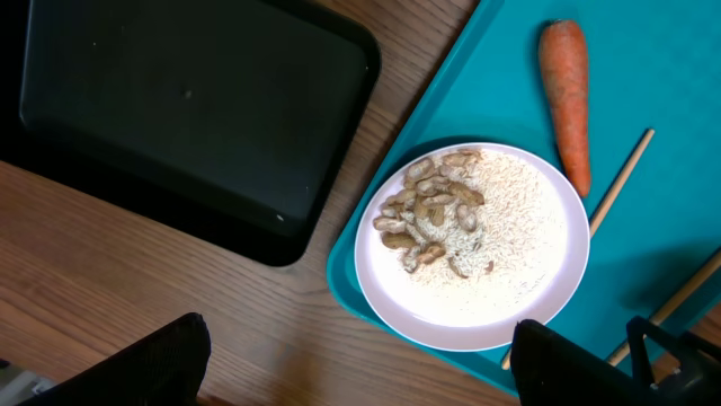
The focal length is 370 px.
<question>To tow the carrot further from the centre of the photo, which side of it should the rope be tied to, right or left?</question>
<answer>right</answer>
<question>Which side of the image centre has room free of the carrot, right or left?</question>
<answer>left</answer>
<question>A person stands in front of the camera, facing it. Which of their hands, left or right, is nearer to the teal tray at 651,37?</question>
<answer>left</answer>
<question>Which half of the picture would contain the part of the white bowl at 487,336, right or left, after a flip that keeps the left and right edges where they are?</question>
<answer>right</answer>
